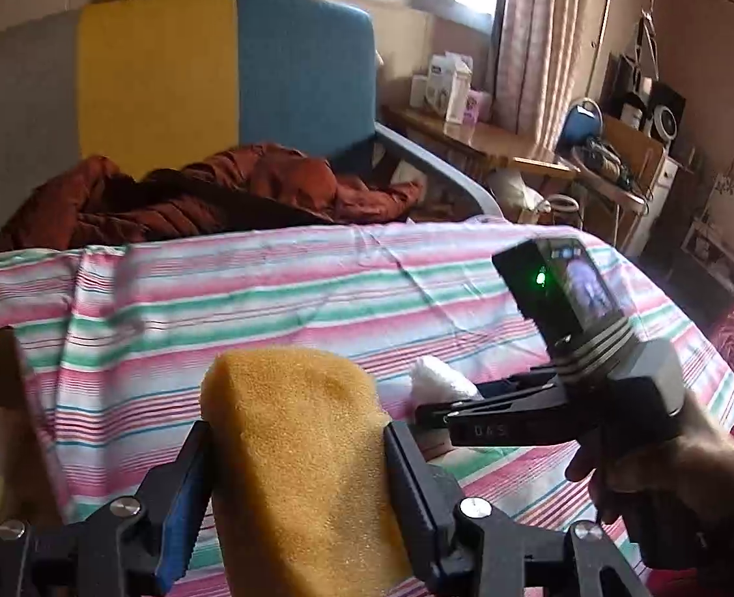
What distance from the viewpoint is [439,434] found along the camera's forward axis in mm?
290

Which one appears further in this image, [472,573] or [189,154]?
[189,154]

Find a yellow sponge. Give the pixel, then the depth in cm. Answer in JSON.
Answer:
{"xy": [308, 495], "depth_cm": 9.0}

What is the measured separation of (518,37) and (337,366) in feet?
5.332

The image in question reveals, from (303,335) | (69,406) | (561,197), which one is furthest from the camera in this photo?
(561,197)

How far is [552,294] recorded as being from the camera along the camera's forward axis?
0.608 ft

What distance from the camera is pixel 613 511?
0.593 ft

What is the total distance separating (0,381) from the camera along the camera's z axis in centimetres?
21.2

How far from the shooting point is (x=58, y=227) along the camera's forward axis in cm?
43.0

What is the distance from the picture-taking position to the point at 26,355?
9.63 inches

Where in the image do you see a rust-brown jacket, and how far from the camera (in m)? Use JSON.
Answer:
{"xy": [204, 195], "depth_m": 0.523}

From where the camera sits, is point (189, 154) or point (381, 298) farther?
point (189, 154)

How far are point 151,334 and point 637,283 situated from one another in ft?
2.508

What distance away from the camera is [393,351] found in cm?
35.4

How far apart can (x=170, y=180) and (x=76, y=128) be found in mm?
448

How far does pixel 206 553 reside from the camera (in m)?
0.178

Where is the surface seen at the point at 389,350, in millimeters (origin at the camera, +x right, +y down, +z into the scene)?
(20, 46, 353)

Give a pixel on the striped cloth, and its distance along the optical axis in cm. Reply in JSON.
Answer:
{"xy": [308, 299], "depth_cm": 38.7}

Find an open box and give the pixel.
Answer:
[9,401]

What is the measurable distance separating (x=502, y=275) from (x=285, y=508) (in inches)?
6.38

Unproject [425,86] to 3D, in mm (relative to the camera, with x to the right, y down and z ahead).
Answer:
(235, -753, 1286)
